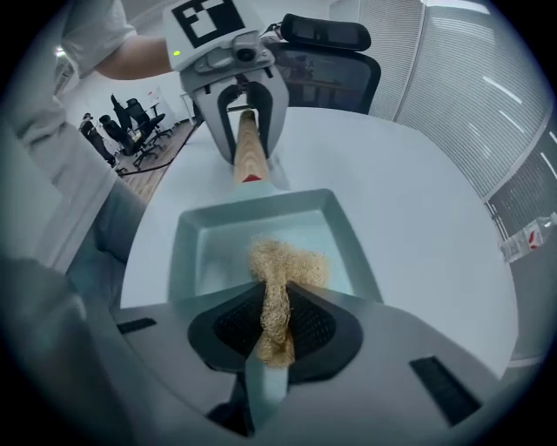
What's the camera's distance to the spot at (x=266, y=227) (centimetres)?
14.2 centimetres
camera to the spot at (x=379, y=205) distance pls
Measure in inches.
6.5 inches
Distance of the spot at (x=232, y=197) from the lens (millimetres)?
124 millimetres
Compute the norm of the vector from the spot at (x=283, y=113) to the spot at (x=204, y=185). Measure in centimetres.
15.3 centimetres
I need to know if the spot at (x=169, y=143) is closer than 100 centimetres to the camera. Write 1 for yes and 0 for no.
0
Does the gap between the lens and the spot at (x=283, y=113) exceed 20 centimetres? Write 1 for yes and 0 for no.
0
